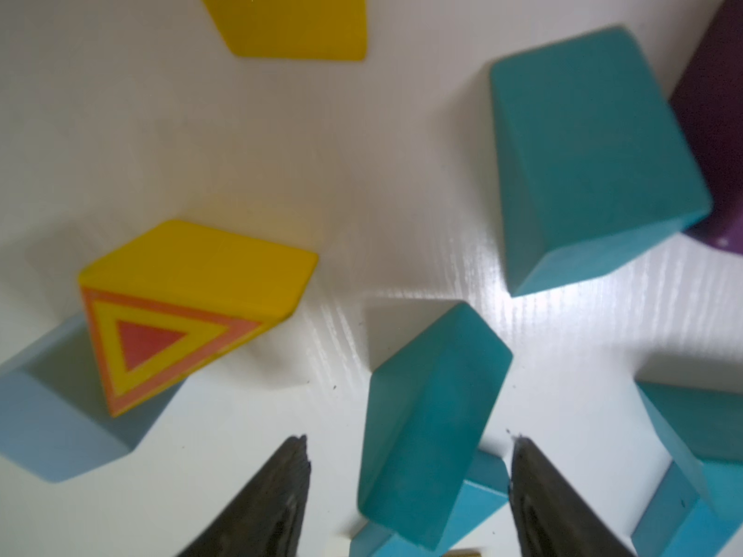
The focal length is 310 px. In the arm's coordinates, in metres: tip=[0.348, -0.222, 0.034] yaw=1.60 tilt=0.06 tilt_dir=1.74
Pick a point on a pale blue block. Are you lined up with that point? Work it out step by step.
Pale blue block: pixel (46, 419)
Where the gripper would land: (409, 454)
Error right in the image: about -0.080 m
Error up in the image: about 0.030 m
Image right, in the arm's axes = (cos(yaw), sin(yaw)) = (cos(1.60), sin(1.60)) = (-0.029, 1.000)
Image up, in the arm's axes = (-sin(yaw), cos(yaw)) = (-1.000, -0.029)
Move = error right * image right + error up * image up = -0.080 * (-0.029, 1.000) + 0.030 * (-1.000, -0.029) = (-0.028, -0.081) m
Goal = tip + move = (0.348, -0.222) + (-0.028, -0.081) = (0.320, -0.303) m
Distance to move = sqrt((-0.028)^2 + (-0.081)^2) = 0.086 m
Lined up (within 0.02 m)? 0.086 >= 0.02, so no
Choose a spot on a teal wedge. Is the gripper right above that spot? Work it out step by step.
Teal wedge: pixel (428, 424)
Where the gripper would land: (409, 454)
Error right in the image: about 0.005 m
Error up in the image: about 0.019 m
Image right, in the arm's axes = (cos(yaw), sin(yaw)) = (cos(1.60), sin(1.60)) = (-0.029, 1.000)
Image up, in the arm's axes = (-sin(yaw), cos(yaw)) = (-1.000, -0.029)
Move = error right * image right + error up * image up = 0.005 * (-0.029, 1.000) + 0.019 * (-1.000, -0.029) = (-0.019, 0.004) m
Goal = tip + move = (0.348, -0.222) + (-0.019, 0.004) = (0.329, -0.218) m
Distance to move = sqrt((-0.019)^2 + 0.004^2) = 0.019 m
Lined up (within 0.02 m)? 0.019 < 0.02, so yes
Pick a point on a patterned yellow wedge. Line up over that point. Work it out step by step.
Patterned yellow wedge: pixel (181, 318)
Where the gripper would land: (409, 454)
Error right in the image: about -0.044 m
Error up in the image: about 0.054 m
Image right, in the arm's axes = (cos(yaw), sin(yaw)) = (cos(1.60), sin(1.60)) = (-0.029, 1.000)
Image up, in the arm's axes = (-sin(yaw), cos(yaw)) = (-1.000, -0.029)
Move = error right * image right + error up * image up = -0.044 * (-0.029, 1.000) + 0.054 * (-1.000, -0.029) = (-0.053, -0.046) m
Goal = tip + move = (0.348, -0.222) + (-0.053, -0.046) = (0.295, -0.268) m
Distance to move = sqrt((-0.053)^2 + (-0.046)^2) = 0.070 m
Lined up before moving (within 0.02 m)? 0.070 >= 0.02, so no
